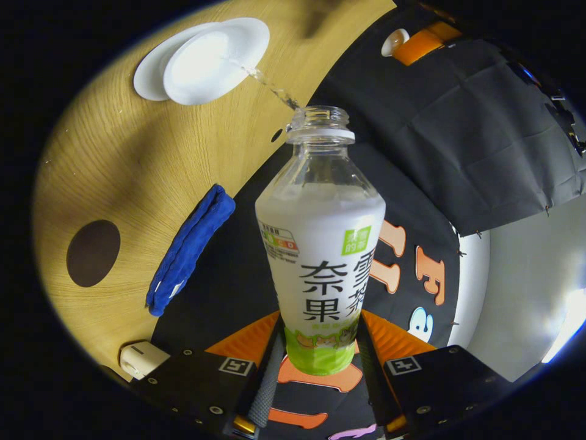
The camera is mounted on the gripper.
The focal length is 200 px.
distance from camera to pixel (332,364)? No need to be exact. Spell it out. Four inches
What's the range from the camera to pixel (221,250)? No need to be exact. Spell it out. Fifteen inches
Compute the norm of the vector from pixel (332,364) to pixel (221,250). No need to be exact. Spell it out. Thirteen inches
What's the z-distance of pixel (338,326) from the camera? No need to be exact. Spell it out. Four inches
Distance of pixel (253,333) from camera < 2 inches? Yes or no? No
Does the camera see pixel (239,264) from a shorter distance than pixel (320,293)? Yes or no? No
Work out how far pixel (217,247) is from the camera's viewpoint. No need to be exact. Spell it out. Fifteen inches
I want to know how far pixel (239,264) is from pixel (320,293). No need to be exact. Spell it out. Thirteen inches
